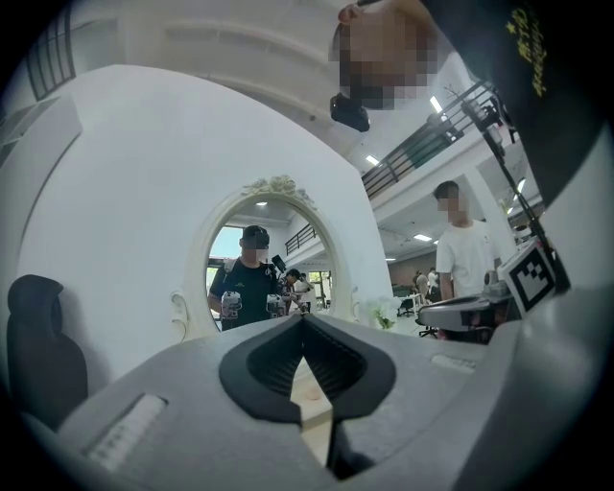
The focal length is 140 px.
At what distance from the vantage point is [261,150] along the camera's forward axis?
586mm

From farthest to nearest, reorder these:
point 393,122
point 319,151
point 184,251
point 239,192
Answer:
point 393,122
point 319,151
point 239,192
point 184,251

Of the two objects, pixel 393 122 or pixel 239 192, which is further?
pixel 393 122

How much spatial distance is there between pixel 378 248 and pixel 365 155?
4650 millimetres

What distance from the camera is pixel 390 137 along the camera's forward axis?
3.016 m

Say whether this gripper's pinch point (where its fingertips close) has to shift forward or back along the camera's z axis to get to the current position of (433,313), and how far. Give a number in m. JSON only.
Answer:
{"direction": "forward", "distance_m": 0.032}

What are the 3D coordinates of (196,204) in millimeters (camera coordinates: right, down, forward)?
(-335, -120, 373)

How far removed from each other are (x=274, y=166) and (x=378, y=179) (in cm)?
338.0

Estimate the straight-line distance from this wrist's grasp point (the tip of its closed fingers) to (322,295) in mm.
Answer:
455

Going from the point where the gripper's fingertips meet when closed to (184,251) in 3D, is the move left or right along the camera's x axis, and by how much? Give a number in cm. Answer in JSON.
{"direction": "left", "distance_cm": 33.3}

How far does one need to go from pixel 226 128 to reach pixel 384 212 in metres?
3.096

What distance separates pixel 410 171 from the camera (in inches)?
94.70

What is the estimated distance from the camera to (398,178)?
2630 mm

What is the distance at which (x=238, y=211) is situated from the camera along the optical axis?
0.461 metres

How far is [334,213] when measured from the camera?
0.683m

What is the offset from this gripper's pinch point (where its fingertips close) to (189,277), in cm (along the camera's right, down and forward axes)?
(-30.6, 3.3, 19.8)

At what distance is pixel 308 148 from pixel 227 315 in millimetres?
953

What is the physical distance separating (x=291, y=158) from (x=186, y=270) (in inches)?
26.18

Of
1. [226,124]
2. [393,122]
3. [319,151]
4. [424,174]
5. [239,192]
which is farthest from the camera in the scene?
[393,122]

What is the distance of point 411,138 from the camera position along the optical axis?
227.2cm

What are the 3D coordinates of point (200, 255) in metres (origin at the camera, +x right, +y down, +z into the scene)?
(-0.282, 0.031, 0.336)

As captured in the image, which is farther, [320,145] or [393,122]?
[393,122]

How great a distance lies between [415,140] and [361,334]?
12.465ft

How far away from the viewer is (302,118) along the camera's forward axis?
3.454 meters

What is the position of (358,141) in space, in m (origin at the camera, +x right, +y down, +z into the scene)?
(1.669, -3.267, 3.888)

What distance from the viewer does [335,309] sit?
0.510 metres

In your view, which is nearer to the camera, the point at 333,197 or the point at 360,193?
the point at 333,197
